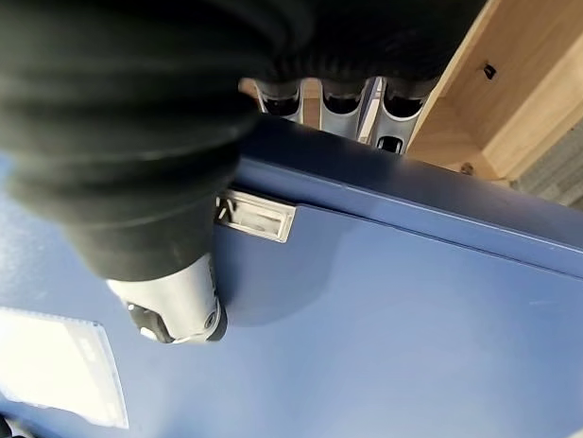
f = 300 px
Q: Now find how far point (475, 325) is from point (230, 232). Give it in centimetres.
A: 9.4
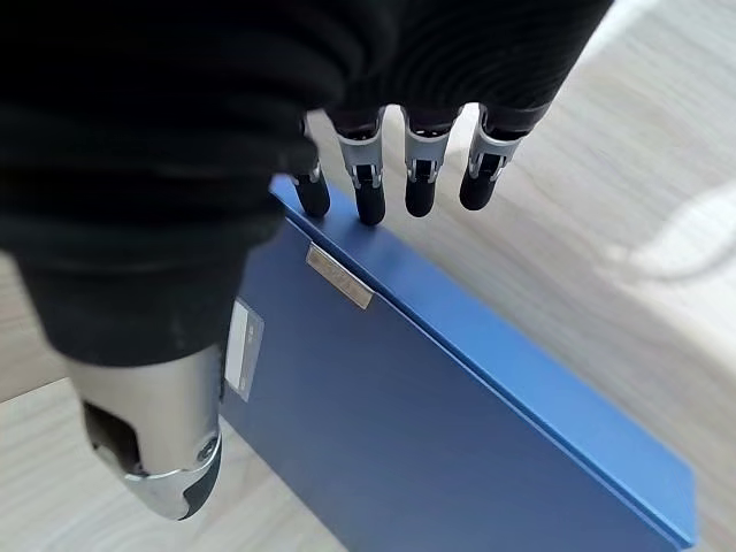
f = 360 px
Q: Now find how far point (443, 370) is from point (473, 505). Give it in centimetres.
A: 7.3
